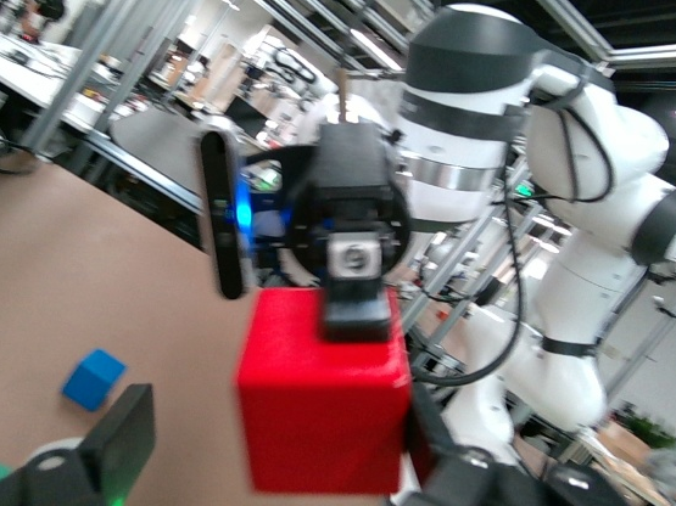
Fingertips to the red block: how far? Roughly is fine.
It measures 3 centimetres.
